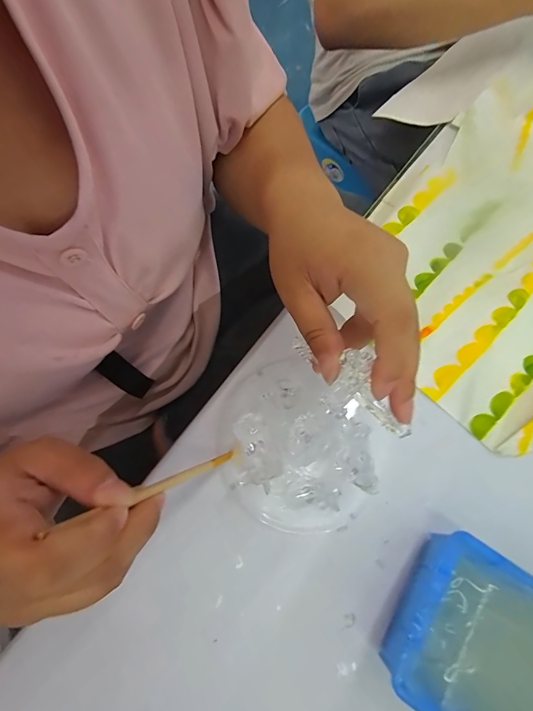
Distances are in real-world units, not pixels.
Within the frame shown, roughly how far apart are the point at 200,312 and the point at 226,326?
4.6 centimetres

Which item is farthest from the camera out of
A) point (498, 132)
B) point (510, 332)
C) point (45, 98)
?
point (498, 132)

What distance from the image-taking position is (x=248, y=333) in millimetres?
485

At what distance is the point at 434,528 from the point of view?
0.271m

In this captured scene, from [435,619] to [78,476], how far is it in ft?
0.692

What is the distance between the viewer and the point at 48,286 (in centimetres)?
21.5

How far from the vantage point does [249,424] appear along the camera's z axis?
0.283m

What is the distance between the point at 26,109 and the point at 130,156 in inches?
1.99

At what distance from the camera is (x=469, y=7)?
41.2cm

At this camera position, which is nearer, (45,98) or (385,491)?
(45,98)

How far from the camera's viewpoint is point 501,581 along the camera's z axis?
21.4 cm

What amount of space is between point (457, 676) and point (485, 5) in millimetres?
613

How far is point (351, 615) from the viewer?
253mm

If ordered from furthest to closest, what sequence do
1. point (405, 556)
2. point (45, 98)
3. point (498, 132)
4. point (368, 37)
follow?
point (368, 37) > point (498, 132) > point (405, 556) > point (45, 98)

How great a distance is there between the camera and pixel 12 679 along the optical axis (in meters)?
0.237

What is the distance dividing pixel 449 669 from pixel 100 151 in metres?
0.338

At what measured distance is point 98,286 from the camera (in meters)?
0.234

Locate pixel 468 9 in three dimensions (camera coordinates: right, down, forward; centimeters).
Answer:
(22.8, -39.0, 41.3)

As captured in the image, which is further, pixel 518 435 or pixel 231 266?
pixel 231 266

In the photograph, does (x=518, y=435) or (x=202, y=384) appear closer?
(x=518, y=435)

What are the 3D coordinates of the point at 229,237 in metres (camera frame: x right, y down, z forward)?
(-0.046, -0.148, 0.460)

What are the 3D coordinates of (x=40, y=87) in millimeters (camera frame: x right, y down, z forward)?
(-105, -125, 170)

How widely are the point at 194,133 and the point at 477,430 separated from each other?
31.4cm
